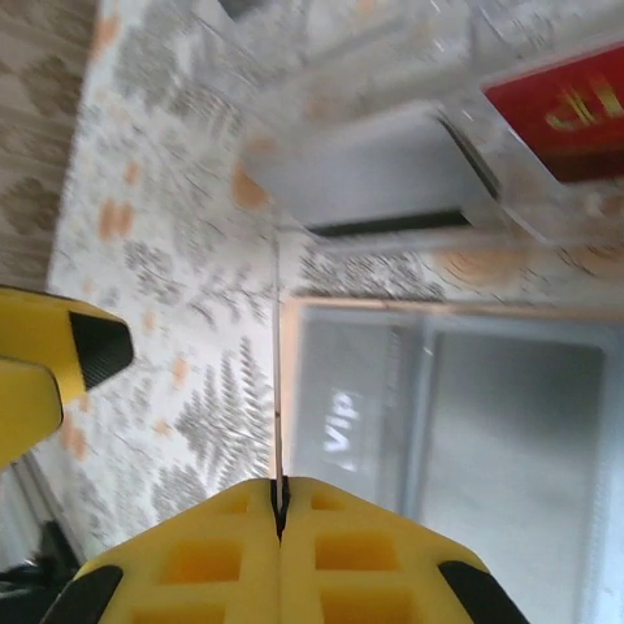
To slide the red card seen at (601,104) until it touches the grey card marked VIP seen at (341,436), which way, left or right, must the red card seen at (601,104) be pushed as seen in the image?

left

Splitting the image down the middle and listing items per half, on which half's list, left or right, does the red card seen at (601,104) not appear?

left

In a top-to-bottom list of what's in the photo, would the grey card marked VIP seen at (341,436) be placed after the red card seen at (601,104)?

yes

